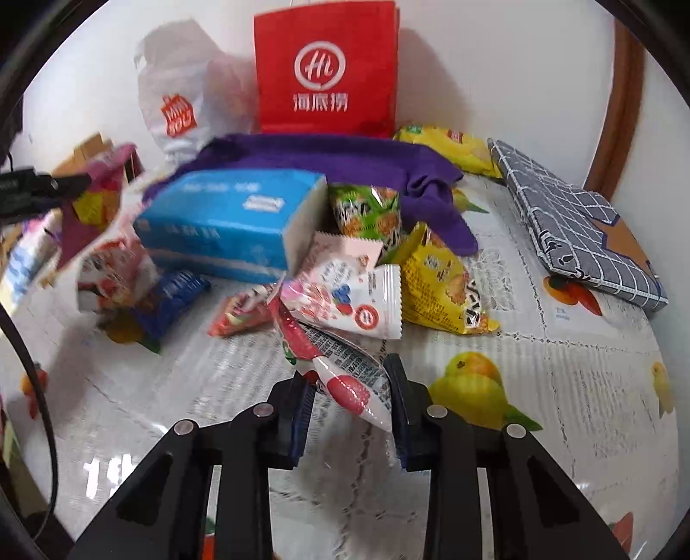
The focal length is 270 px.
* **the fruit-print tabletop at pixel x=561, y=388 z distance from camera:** 126 millimetres.
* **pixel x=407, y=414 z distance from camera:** 71 millimetres.
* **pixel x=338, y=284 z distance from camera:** 152 millimetres.
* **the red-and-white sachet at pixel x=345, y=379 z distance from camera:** 86 millimetres.
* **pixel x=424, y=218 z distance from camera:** 216 millimetres.
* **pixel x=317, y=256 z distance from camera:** 184 millimetres.
